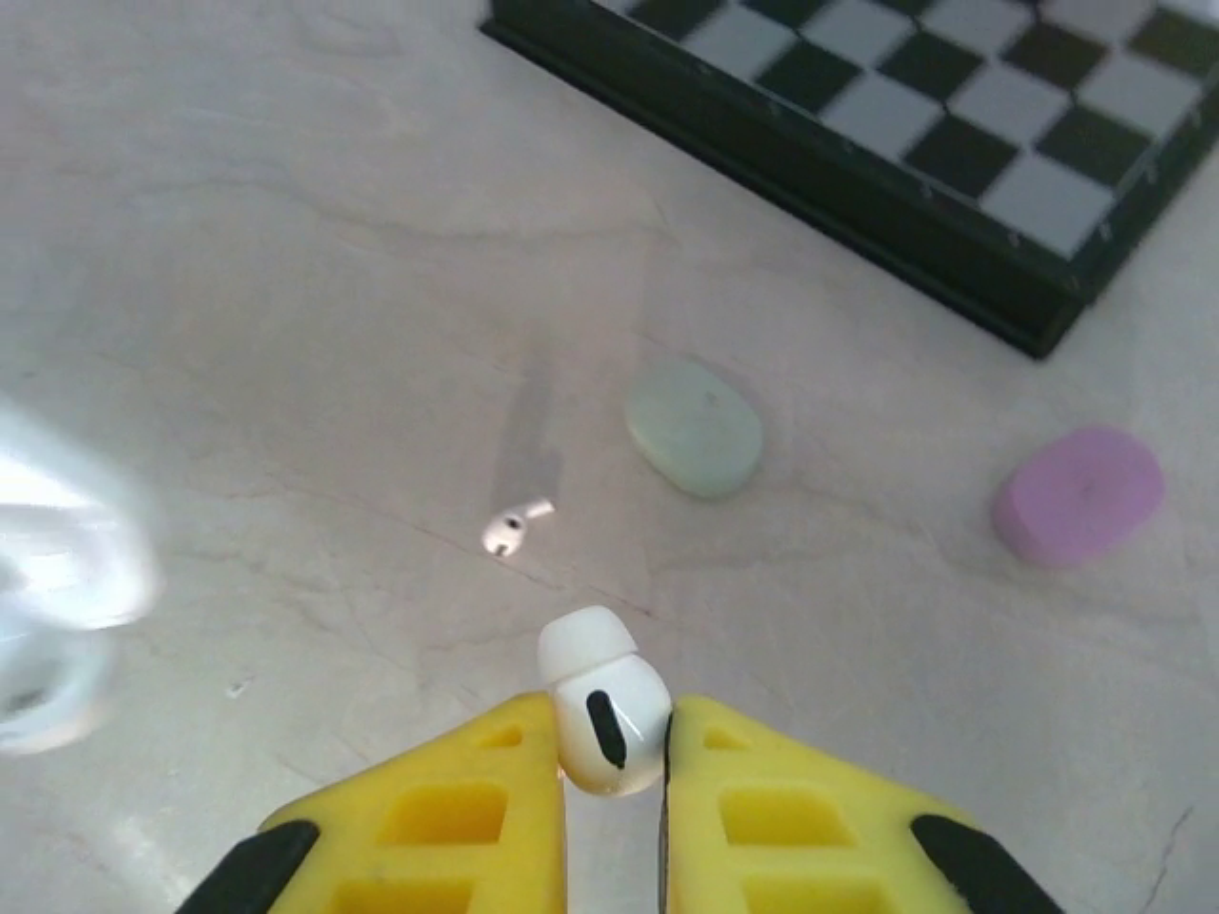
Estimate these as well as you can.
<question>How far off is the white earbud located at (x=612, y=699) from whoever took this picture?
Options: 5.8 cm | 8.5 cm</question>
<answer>8.5 cm</answer>
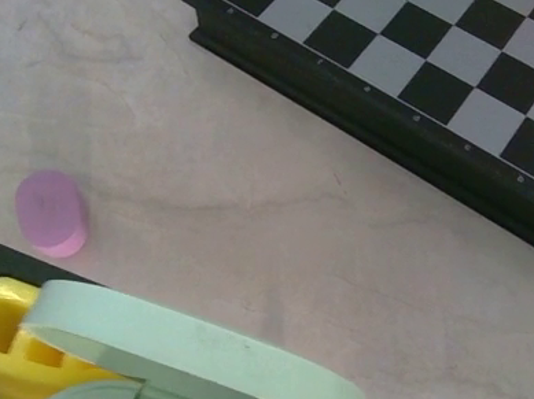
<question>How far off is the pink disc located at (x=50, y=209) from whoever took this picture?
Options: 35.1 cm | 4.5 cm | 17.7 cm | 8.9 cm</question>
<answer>35.1 cm</answer>
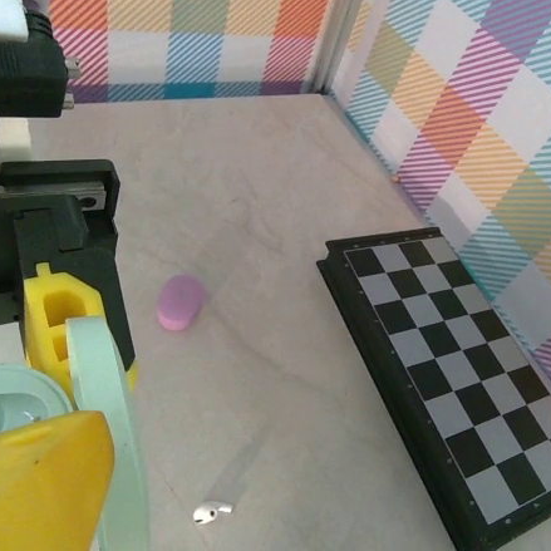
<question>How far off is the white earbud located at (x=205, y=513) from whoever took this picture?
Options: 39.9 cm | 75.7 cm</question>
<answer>39.9 cm</answer>
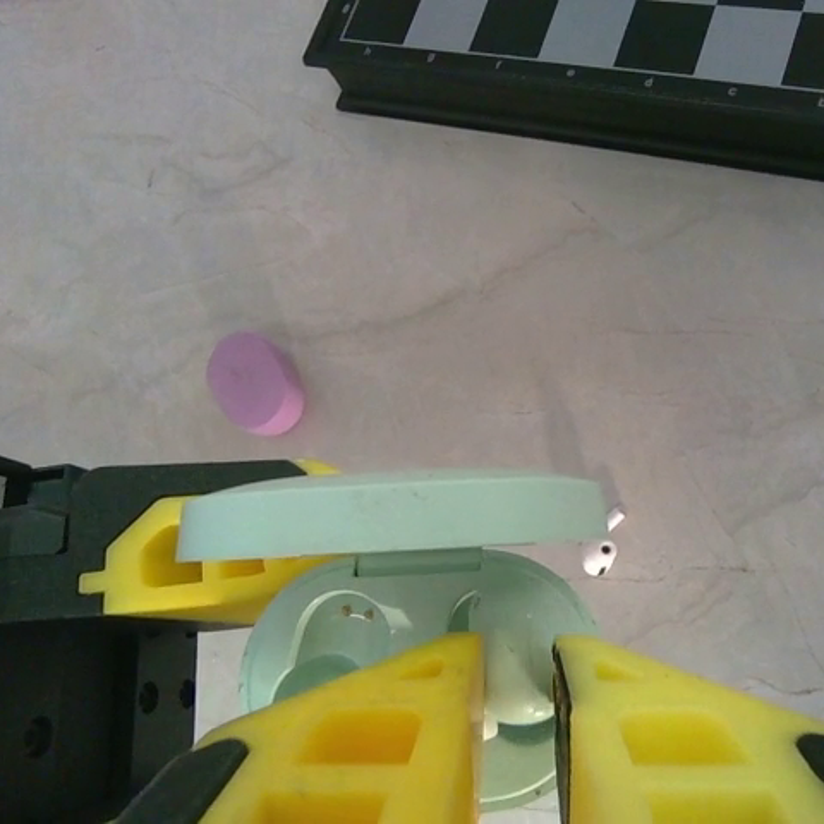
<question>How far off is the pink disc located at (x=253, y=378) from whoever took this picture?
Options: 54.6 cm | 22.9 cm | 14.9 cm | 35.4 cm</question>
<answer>35.4 cm</answer>
